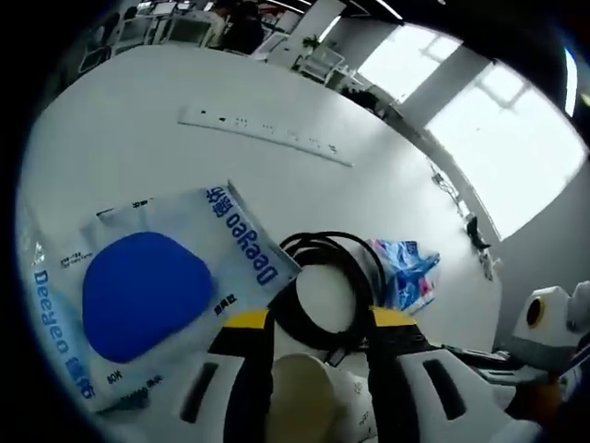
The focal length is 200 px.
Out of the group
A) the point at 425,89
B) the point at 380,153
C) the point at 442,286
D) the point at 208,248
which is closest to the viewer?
the point at 208,248

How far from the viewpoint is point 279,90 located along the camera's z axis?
15.44 inches

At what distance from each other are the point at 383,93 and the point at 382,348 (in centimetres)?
285.1

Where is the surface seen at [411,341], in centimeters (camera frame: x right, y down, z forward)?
(4.0, 4.7, 6.3)

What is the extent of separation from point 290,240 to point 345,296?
75 millimetres

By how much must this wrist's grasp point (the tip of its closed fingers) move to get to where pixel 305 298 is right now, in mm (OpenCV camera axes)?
(-4, 9, 33)

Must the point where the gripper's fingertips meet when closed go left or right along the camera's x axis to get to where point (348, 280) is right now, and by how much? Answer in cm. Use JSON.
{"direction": "right", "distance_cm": 3.8}

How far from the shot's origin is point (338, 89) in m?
2.32

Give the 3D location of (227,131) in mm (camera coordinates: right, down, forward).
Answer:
(-114, -126, 216)

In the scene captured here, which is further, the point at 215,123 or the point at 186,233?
the point at 215,123

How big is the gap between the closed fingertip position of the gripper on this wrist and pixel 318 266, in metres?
0.06

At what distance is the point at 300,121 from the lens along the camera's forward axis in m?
0.34

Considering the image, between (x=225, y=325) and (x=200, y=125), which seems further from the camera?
(x=200, y=125)

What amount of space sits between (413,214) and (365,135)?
11.13 inches

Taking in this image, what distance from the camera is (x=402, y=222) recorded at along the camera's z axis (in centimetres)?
33.4

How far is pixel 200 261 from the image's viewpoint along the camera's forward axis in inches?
4.57

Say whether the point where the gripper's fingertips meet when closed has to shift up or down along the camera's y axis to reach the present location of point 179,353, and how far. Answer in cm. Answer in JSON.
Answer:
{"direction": "down", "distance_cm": 2.7}

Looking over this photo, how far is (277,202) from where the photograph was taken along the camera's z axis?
0.20 m

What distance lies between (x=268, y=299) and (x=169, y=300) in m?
0.07

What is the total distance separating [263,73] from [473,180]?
7.461 feet

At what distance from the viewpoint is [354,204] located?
10.79 inches

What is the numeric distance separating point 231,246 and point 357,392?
0.12 meters

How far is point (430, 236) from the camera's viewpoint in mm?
385

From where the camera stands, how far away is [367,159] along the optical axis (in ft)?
1.33

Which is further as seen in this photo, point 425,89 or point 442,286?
point 425,89

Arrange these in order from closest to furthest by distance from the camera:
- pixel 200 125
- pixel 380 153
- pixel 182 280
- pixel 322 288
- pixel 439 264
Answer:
pixel 182 280
pixel 322 288
pixel 200 125
pixel 439 264
pixel 380 153

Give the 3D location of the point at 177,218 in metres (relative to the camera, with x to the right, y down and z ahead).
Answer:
(-0.102, -0.007, 0.120)
